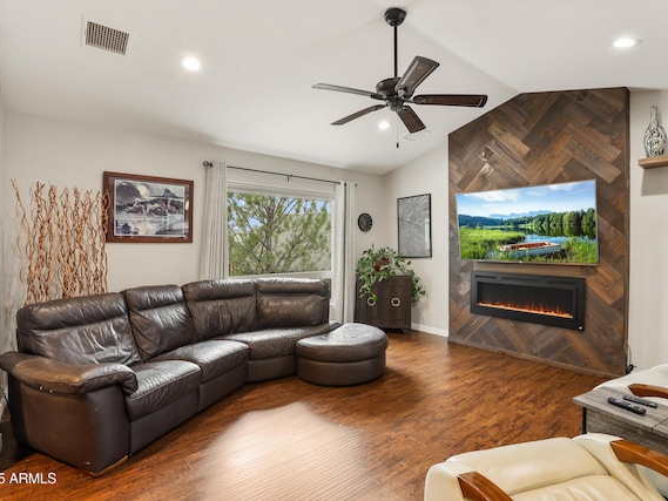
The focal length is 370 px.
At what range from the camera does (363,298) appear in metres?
5.76

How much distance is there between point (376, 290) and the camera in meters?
5.67

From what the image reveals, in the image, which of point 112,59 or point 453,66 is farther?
point 453,66

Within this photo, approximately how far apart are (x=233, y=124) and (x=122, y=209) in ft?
4.81

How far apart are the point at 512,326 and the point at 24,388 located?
15.6 ft

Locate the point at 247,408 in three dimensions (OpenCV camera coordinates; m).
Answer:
(-0.74, 1.36, 3.22)

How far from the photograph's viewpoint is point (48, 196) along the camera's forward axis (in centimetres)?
354

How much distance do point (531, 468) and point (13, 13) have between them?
378cm

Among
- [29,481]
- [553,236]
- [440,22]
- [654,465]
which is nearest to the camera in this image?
[654,465]

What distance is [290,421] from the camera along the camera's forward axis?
9.70ft

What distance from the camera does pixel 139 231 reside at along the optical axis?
13.3ft

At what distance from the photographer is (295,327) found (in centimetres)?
432

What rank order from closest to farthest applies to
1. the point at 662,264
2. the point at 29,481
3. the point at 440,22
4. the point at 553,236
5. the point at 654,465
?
the point at 654,465
the point at 29,481
the point at 440,22
the point at 662,264
the point at 553,236

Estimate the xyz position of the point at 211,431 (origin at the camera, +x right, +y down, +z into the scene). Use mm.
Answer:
(-913, 1359, 2826)

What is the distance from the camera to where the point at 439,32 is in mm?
2964

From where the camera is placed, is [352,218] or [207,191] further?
[352,218]

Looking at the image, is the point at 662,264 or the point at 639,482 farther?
the point at 662,264

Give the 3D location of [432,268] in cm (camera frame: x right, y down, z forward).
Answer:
(153, 27, 566)

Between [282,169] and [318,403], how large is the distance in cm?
322

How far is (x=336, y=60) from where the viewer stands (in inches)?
129

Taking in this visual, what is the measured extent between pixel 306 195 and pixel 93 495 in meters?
4.26

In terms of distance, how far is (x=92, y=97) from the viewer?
334cm

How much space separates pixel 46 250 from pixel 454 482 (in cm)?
380
